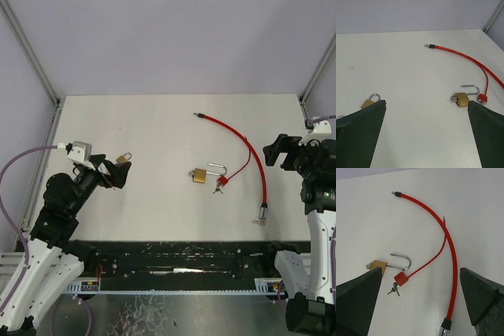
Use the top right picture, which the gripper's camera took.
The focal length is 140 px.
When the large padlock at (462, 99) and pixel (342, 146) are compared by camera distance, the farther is the large padlock at (462, 99).
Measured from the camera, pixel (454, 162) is 37 centimeters away.
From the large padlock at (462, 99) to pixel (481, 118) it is 39 centimeters.
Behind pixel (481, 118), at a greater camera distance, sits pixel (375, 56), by 45 centimeters.
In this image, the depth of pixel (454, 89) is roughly 53 centimeters.
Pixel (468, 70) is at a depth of 61 centimeters.
